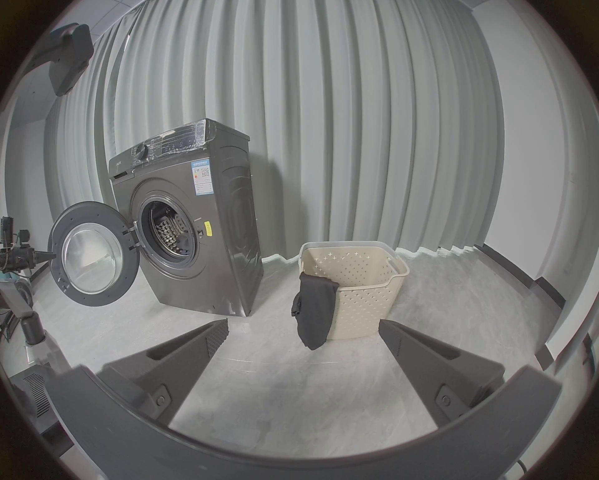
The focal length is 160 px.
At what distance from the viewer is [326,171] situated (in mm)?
955

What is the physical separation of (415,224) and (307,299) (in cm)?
114.3

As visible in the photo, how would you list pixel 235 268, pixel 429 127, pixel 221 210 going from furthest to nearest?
1. pixel 429 127
2. pixel 235 268
3. pixel 221 210

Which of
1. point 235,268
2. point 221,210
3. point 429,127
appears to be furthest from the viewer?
point 429,127

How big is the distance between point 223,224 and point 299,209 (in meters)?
0.648

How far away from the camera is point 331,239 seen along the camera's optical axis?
3.938ft

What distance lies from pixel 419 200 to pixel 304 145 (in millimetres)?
929

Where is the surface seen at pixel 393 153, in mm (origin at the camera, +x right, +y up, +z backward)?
(630, 576, -921)

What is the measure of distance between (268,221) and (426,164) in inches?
47.76

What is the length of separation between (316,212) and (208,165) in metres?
0.758

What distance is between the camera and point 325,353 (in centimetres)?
57.0

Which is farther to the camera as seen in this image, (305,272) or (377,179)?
(377,179)

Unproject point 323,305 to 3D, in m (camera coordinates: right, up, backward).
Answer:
(0.071, -0.201, -0.466)

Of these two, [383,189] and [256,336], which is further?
[383,189]

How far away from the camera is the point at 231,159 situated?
0.568 m

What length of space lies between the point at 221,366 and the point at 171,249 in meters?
0.588

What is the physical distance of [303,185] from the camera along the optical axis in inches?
41.37

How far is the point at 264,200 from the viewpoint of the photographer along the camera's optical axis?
103.9cm

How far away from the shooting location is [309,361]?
1.783ft

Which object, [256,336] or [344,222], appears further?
[344,222]

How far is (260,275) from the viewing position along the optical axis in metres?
0.989

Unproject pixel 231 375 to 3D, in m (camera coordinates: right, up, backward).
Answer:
(-0.260, -0.522, -0.475)

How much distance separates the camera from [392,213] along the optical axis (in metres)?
1.081
